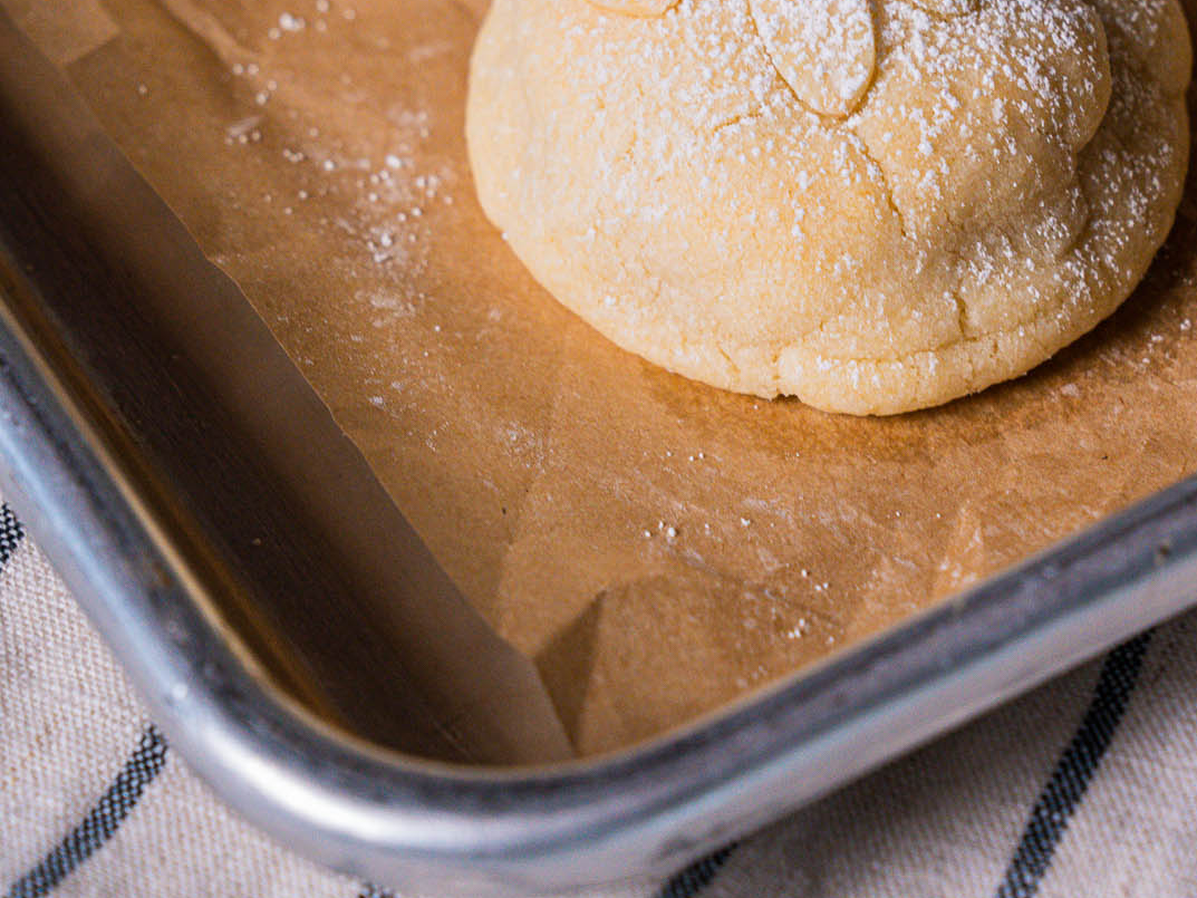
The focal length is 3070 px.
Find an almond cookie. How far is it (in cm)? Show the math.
Pixel: (830, 109)
Endpoints: (473, 69), (1179, 144)
Size in the image = sqrt((1179 - 473)^2 + (144 - 69)^2) = 710 px
Real size ≈ 5.6 cm
Distance = focal length * real size / size in the image = 3070 * 5.6 / 710 = 24.2 cm
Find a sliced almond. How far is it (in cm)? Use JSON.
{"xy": [812, 13], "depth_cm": 23.9}
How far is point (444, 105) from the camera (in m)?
0.266
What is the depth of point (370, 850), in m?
0.206
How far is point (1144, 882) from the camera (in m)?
0.226
